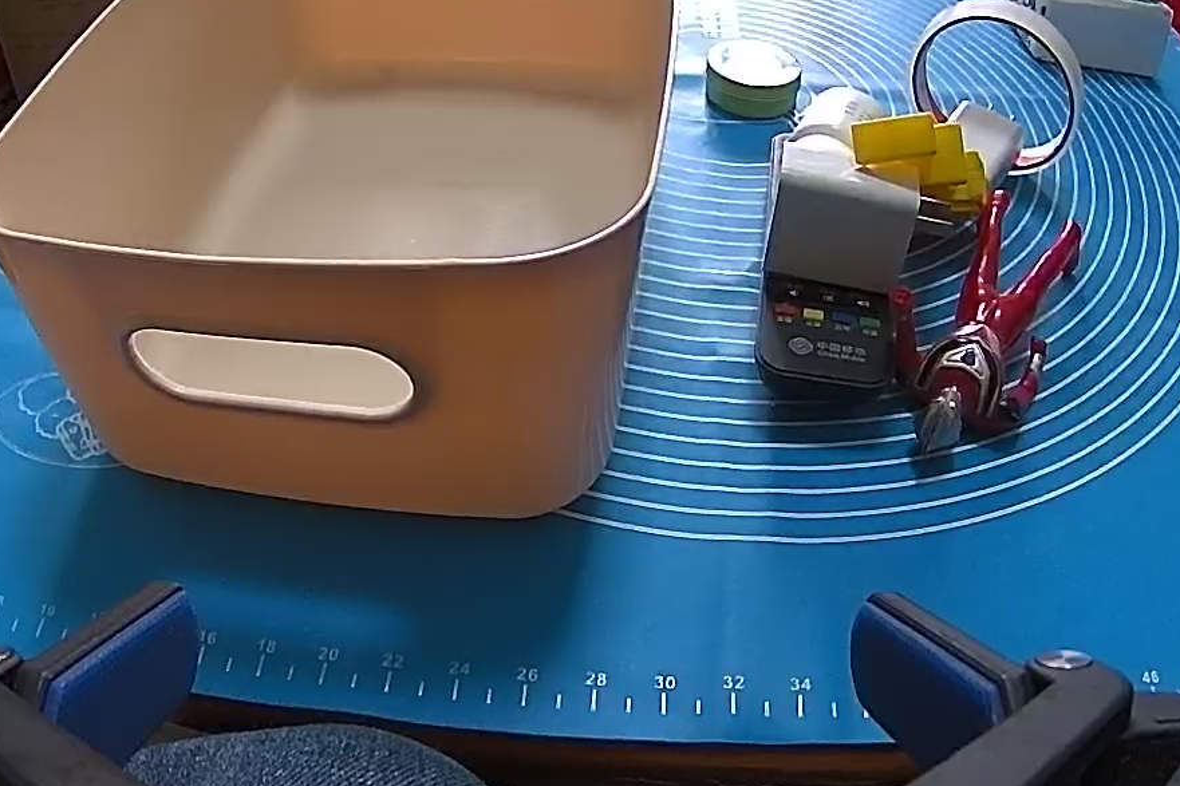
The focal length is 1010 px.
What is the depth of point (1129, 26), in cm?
48.9
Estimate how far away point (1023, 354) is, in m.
0.353
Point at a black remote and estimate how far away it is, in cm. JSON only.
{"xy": [815, 332], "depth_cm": 33.4}
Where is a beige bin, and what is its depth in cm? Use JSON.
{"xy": [316, 217], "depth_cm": 41.7}
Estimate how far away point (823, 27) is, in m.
0.542
